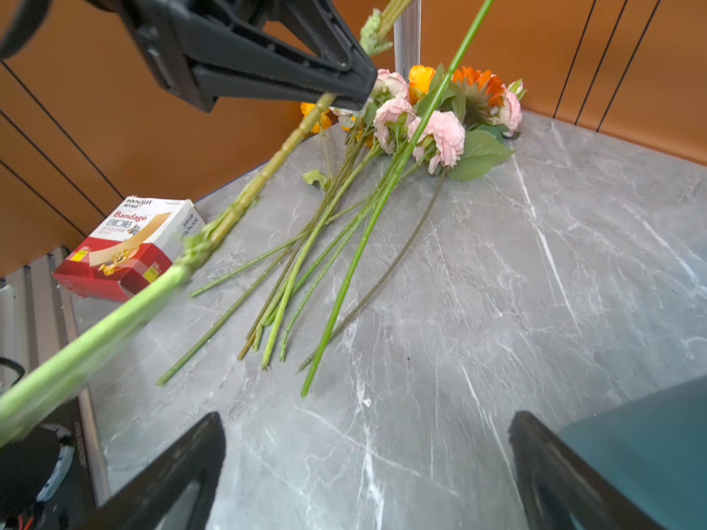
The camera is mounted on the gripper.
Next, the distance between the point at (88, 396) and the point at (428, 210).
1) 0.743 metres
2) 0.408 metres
2) 0.408 metres
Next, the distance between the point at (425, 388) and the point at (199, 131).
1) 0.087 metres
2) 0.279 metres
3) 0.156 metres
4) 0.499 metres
4) 0.499 metres
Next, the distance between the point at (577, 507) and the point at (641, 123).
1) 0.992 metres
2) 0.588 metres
2) 0.588 metres
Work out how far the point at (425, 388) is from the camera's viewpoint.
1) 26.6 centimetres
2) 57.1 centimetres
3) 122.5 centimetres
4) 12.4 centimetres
1) 26.6 centimetres
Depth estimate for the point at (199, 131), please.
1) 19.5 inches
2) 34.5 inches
1) 19.5 inches
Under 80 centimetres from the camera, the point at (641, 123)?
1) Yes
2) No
1) Yes
